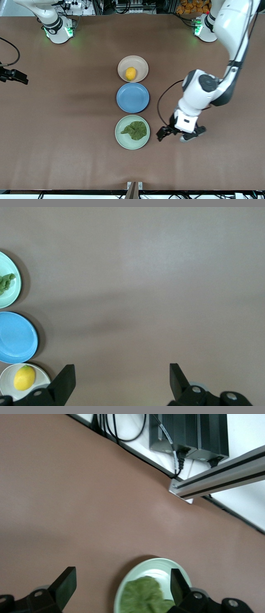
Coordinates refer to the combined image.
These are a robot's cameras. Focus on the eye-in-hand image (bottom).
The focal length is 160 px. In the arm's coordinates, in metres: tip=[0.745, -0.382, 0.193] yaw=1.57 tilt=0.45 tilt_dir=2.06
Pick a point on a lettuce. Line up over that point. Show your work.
Lettuce: pixel (143, 596)
Going straight down, the gripper lands at: (93, 554)
Gap right in the picture ≈ 0.109 m
Gap up in the picture ≈ -0.098 m
Picture right, in the arm's axes = (cos(yaw), sin(yaw)) = (cos(1.57), sin(1.57)) = (0.001, 1.000)
Picture up, in the arm's axes = (-sin(yaw), cos(yaw)) = (-1.000, 0.001)
Move = gap right · picture right + gap up · picture up = 0.109 · (0.001, 1.000) + (-0.098) · (-1.000, 0.001) = (0.098, 0.109) m
Target = tip + move = (0.745, -0.382) + (0.098, 0.109) = (0.843, -0.273) m
Length of the move = √(0.098² + 0.109²) = 0.147 m
Lined up already (within 0.02 m)? 0.147 ≥ 0.02, so no
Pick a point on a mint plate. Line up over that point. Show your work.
Mint plate: pixel (161, 567)
Going straight down, the gripper lands at: (93, 554)
Gap right in the picture ≈ 0.160 m
Gap up in the picture ≈ -0.040 m
Picture right, in the arm's axes = (cos(yaw), sin(yaw)) = (cos(1.57), sin(1.57)) = (0.001, 1.000)
Picture up, in the arm's axes = (-sin(yaw), cos(yaw)) = (-1.000, 0.001)
Move = gap right · picture right + gap up · picture up = 0.160 · (0.001, 1.000) + (-0.040) · (-1.000, 0.001) = (0.040, 0.160) m
Target = tip + move = (0.745, -0.382) + (0.040, 0.160) = (0.785, -0.222) m
Length of the move = √(0.040² + 0.160²) = 0.165 m
Lined up already (within 0.02 m)? 0.165 ≥ 0.02, so no
